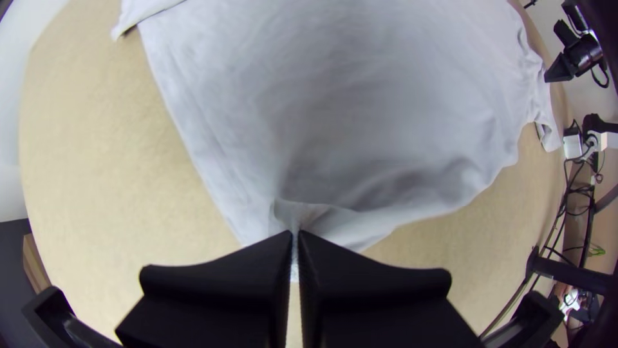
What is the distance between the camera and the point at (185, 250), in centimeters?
13.7 cm

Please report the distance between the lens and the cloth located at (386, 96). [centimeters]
15.1 cm

